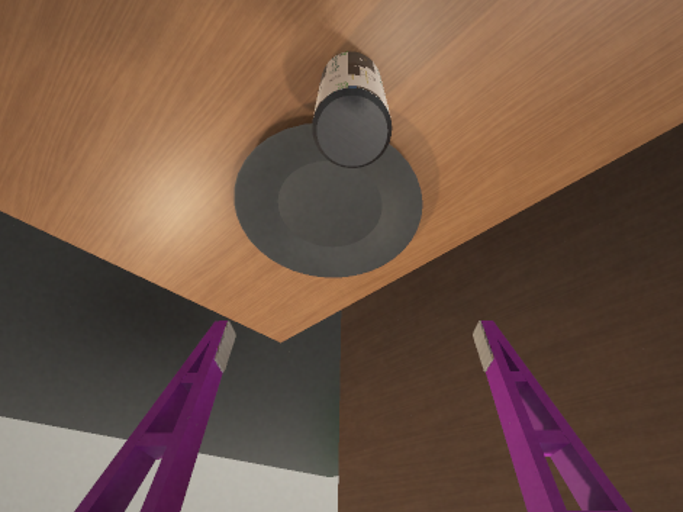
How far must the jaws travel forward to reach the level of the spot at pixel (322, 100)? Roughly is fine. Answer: ~19 centimetres.
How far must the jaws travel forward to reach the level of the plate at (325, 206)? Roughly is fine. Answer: ~31 centimetres.
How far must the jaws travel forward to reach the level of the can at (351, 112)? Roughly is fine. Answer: ~18 centimetres.
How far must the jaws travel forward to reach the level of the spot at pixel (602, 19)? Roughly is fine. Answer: ~31 centimetres.
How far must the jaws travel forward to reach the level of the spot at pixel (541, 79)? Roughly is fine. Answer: ~31 centimetres.
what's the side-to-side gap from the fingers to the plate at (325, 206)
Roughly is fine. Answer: Left: 4 centimetres.
